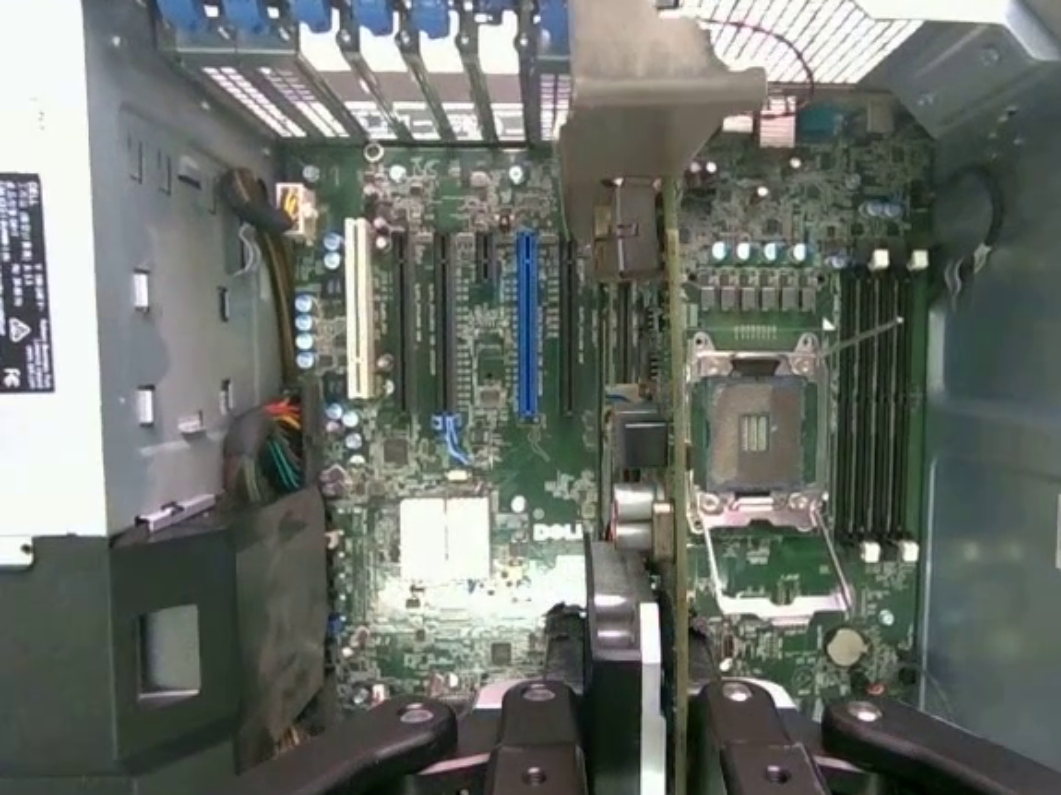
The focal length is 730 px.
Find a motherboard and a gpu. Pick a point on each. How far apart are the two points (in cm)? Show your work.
Motherboard: at (445, 535), depth ~ 36.4 cm
Gpu: at (639, 517), depth ~ 13.4 cm
Difference across the image ~ 9.1 cm
Depth difference = 36.4 - 13.4 = 23.0 cm
Straight-line distance = sqrt(difference across the image**2 + depth difference**2) = sqrt(9.1**2 + 23.0**2) = 24.7 cm
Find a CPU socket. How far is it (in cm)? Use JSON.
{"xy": [759, 423], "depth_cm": 37.4}
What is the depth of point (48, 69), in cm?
20.8
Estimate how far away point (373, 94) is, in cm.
29.2
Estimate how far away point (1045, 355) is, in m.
0.28
